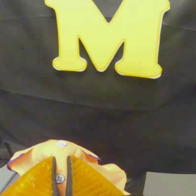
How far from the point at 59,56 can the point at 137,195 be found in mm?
516

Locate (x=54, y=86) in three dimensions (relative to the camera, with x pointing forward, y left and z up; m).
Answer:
(0.593, 0.168, 0.049)

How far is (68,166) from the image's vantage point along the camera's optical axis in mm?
121

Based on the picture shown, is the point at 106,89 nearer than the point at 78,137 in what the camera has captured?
Yes

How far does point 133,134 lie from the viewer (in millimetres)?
684

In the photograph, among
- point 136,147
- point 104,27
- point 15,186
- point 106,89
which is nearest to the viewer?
point 15,186

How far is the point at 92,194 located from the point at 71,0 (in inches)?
19.91

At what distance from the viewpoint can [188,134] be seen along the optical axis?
646 mm

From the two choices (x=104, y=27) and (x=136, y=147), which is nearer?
(x=104, y=27)

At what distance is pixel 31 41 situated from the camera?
0.484 m

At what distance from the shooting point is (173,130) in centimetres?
64.5

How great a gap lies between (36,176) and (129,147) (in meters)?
0.705

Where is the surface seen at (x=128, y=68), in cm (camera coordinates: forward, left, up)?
(50.3, -10.3, 11.1)

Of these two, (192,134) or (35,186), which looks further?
(192,134)

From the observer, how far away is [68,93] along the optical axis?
60.2 centimetres

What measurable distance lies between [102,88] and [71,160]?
1.475 ft

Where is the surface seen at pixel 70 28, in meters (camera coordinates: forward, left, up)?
(0.441, 0.075, 0.248)

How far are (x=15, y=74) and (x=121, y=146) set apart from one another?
622 mm

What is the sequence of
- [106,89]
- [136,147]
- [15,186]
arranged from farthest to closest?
1. [136,147]
2. [106,89]
3. [15,186]

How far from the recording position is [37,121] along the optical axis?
2.405 ft

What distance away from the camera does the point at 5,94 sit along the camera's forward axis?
655 millimetres

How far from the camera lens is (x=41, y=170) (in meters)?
0.107

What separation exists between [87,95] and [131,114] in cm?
19.7
